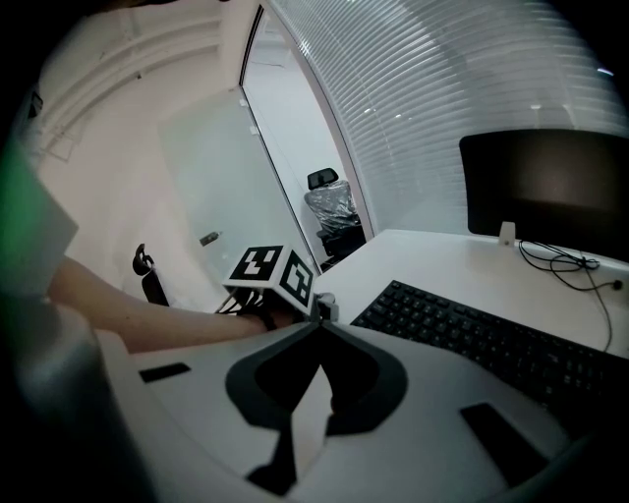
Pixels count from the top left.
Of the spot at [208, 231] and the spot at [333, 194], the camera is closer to the spot at [208, 231].
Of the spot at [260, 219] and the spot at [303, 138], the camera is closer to the spot at [260, 219].
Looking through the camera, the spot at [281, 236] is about 1.42 m away.
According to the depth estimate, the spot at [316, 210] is 1.51 m from the camera.
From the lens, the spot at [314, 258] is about 1.57 m away.
